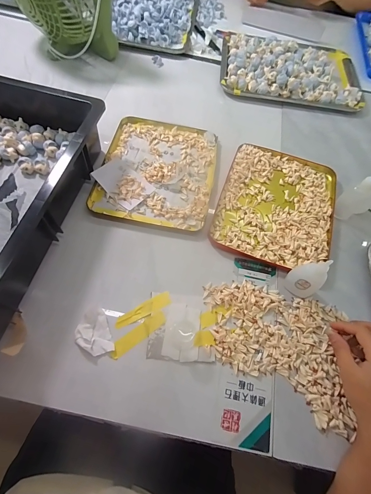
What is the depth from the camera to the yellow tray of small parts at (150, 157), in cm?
47.7
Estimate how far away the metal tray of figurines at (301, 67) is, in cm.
63.6
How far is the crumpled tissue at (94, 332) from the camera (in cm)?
34.0
